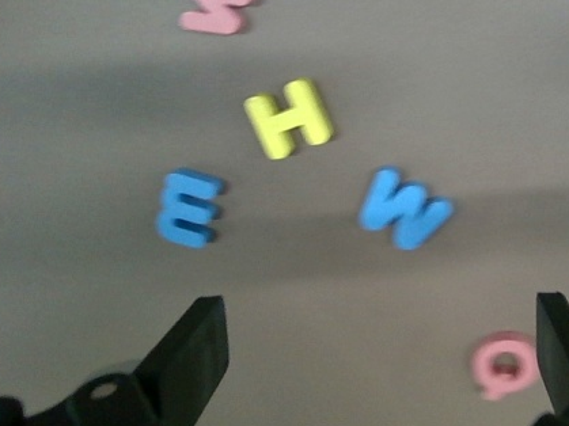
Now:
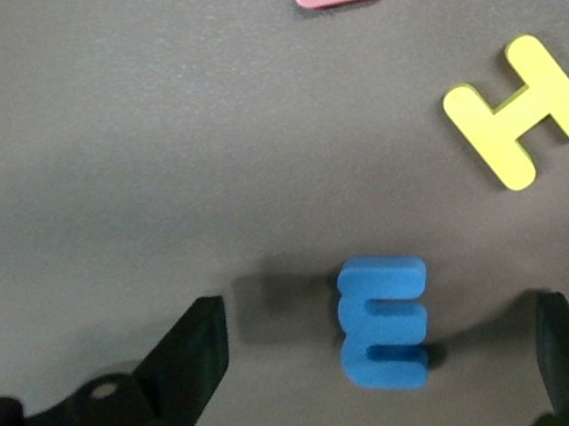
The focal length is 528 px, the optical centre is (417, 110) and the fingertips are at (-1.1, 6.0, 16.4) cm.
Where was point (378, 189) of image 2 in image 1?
[201, 136]
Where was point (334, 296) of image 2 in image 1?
[161, 186]
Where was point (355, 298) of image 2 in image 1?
[172, 190]
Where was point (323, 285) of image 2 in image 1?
[157, 179]
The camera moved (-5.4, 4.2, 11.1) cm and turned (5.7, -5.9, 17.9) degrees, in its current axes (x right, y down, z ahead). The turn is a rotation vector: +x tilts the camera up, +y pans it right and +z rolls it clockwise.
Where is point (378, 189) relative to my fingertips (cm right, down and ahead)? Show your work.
Same point in image 1: (201, 136)
Lens distortion: small
Without the rotation = (201, 136) rotated by (-5.7, 5.9, -17.9) degrees = (284, 242)
Disparity in x = 284 − 378 = -94 px
Pixels from centre = 284 − 417 = -133 px
Depth = (focal length × move right − pixels from centre × move ahead) ÷ disparity = (528 × (-5.4) − (-133) × 11.1) ÷ (-94) = (-2851.2 − (-1476.3)) ÷ (-94) = -1374.9 ÷ (-94) = 14.6 cm
Right of the camera = (x − centre x) × depth ÷ focal length = (378 − 417) × 14.6 ÷ 528 = -1.1 cm
Down from the camera = (y − centre y) × depth ÷ focal length = (189 − 110) × 14.6 ÷ 528 = 2.2 cm
Offset = (right, down, depth) − fingertips = (-1.1, 2.2, 14.6) − (-1.1, 6.0, 16.4) = (0.0, -3.8, -1.8) cm
Between the fingers? no
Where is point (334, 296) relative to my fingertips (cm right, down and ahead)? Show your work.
Same point in image 1: (161, 186)
Lens distortion: small
Without the rotation = (161, 186) rotated by (-5.7, 5.9, -17.9) degrees = (261, 302)
Disparity in x = 261 − 334 = -73 px
Pixels from centre = 261 − 417 = -156 px
Depth = (focal length × move right − pixels from centre × move ahead) ÷ disparity = (528 × (-5.4) − (-156) × 11.1) ÷ (-73) = (-2851.2 − (-1731.6)) ÷ (-73) = -1119.6 ÷ (-73) = 15.3 cm
Right of the camera = (x − centre x) × depth ÷ focal length = (334 − 417) × 15.3 ÷ 528 = -2.4 cm
Down from the camera = (y − centre y) × depth ÷ focal length = (296 − 110) × 15.3 ÷ 528 = 5.4 cm
Offset = (right, down, depth) − fingertips = (-2.4, 5.4, 15.3) − (-1.1, 6.0, 16.4) = (-1.3, -0.6, -1.1) cm
Between the fingers? yes
